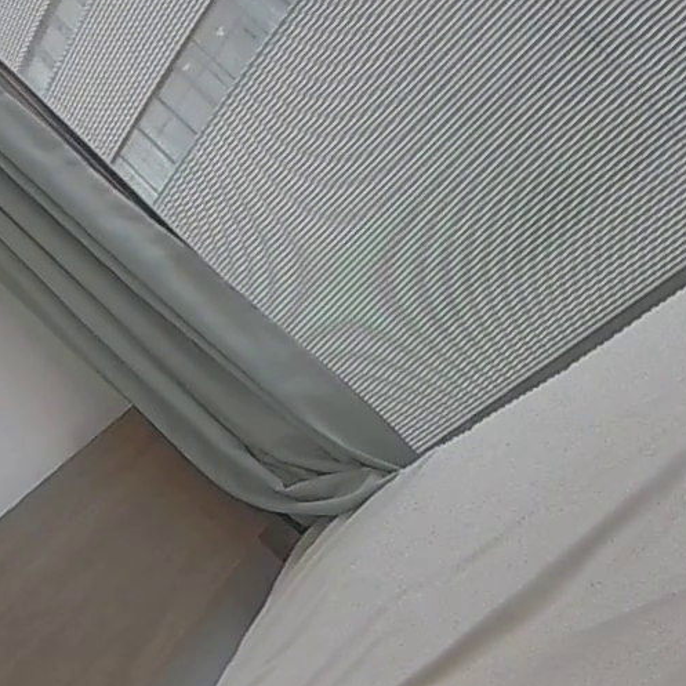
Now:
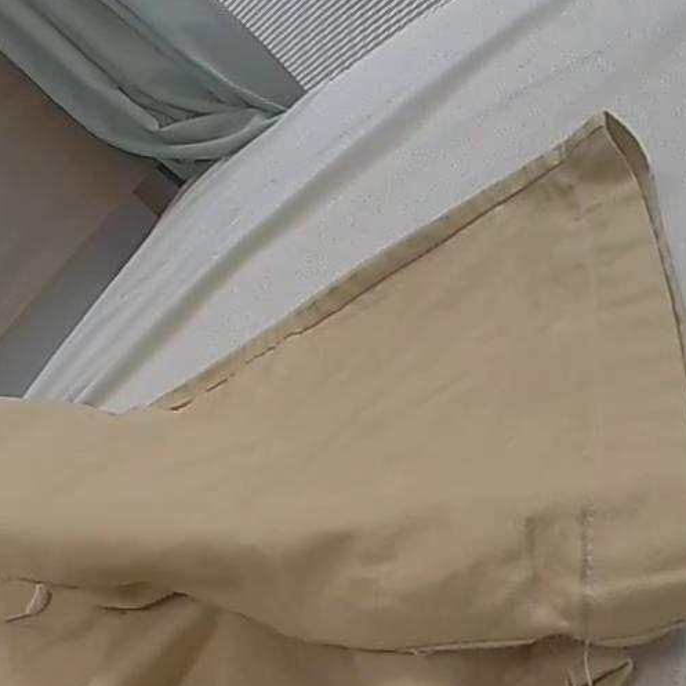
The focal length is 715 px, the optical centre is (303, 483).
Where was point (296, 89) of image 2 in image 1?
[406, 451]
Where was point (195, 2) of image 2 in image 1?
[313, 374]
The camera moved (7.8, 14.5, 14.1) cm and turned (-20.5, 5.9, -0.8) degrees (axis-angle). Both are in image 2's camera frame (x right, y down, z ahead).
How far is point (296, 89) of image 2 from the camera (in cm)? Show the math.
Same point in image 1: (406, 451)
Lens distortion: too large to triangulate
Estimated depth: about 122.0 cm
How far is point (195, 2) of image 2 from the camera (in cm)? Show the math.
Same point in image 1: (313, 374)
Lens distortion: too large to triangulate
Estimated depth: about 110.2 cm
